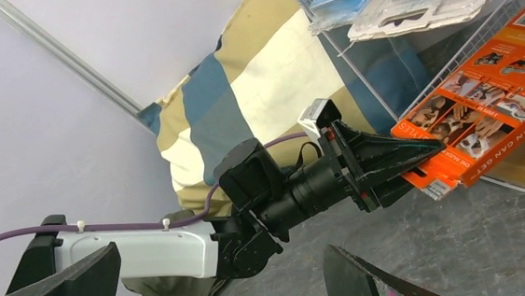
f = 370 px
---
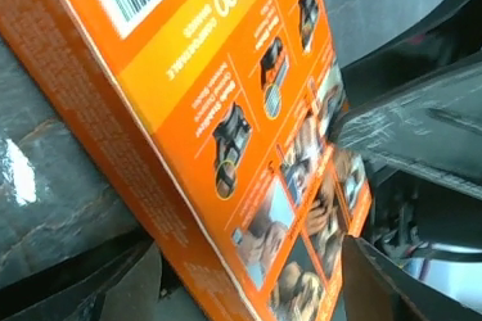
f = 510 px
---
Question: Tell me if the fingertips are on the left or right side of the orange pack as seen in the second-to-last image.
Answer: left

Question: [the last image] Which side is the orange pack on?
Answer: left

